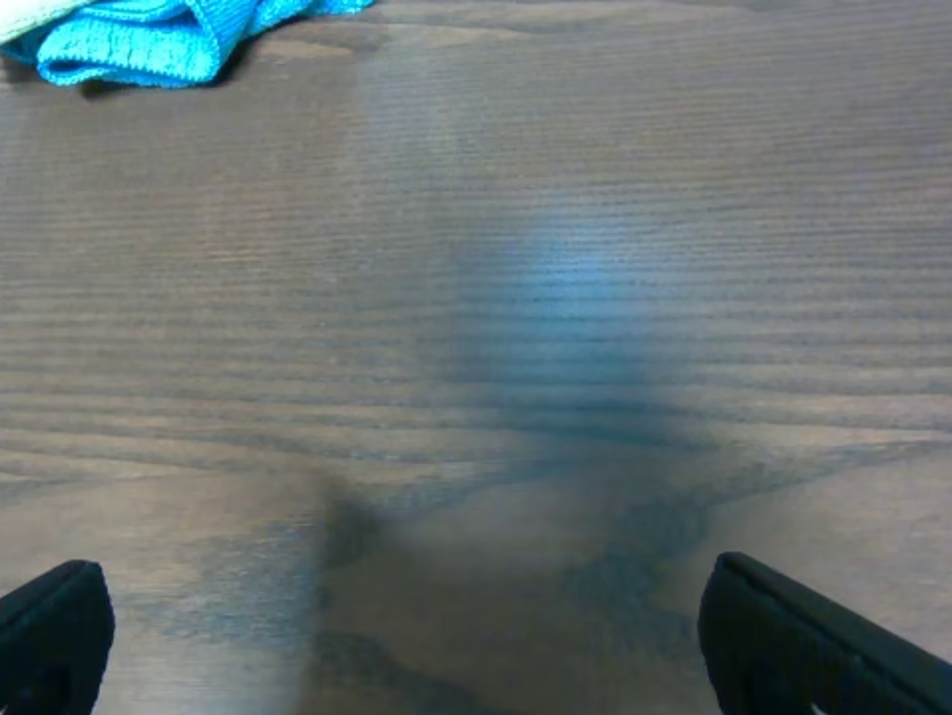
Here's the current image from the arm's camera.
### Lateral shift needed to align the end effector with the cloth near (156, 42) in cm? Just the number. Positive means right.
-9

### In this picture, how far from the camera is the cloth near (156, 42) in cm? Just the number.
26

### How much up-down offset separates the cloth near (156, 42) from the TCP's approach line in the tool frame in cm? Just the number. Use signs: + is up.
7

